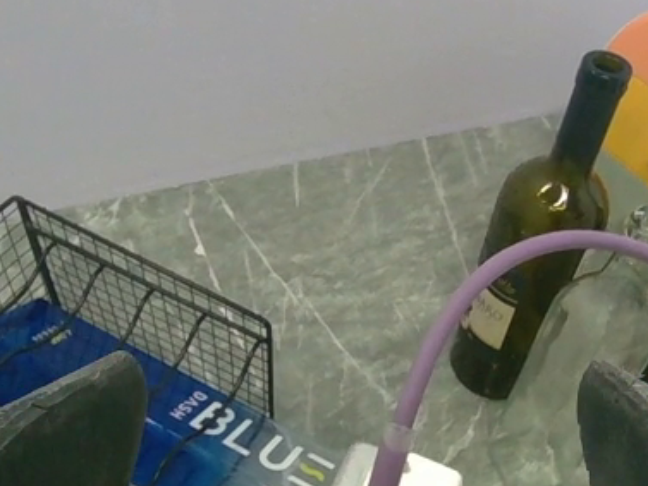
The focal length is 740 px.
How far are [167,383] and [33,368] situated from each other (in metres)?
0.090

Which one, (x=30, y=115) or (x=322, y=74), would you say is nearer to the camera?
(x=30, y=115)

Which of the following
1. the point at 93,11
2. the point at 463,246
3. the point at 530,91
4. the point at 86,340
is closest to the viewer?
the point at 86,340

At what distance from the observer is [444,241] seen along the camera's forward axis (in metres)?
0.718

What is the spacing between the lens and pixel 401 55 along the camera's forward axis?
2.450 ft

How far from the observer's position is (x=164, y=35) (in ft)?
2.108

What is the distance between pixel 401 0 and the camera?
2.311ft

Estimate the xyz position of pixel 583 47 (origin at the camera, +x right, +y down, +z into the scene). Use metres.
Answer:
(0.296, -0.222, 0.829)

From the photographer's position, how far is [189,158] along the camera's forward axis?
29.00 inches

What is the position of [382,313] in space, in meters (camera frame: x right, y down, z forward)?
(0.053, 0.062, 0.651)

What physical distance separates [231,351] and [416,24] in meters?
0.364

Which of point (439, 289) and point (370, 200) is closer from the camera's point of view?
point (439, 289)

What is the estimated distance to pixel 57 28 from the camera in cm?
60.9

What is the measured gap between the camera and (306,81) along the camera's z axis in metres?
0.725

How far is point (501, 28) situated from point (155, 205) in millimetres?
394

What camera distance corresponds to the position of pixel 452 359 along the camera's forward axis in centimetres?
61.0

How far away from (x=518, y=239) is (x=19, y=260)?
1.411ft

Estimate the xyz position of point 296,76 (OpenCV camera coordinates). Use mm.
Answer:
(-24, -157, 716)

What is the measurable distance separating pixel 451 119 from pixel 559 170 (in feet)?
1.265

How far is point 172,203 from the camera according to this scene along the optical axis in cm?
72.8

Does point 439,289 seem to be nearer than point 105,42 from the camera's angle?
No

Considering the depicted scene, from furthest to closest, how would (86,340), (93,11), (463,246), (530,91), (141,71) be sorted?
(530,91) > (463,246) > (141,71) > (93,11) > (86,340)

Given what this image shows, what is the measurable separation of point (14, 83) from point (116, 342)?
23.9 cm
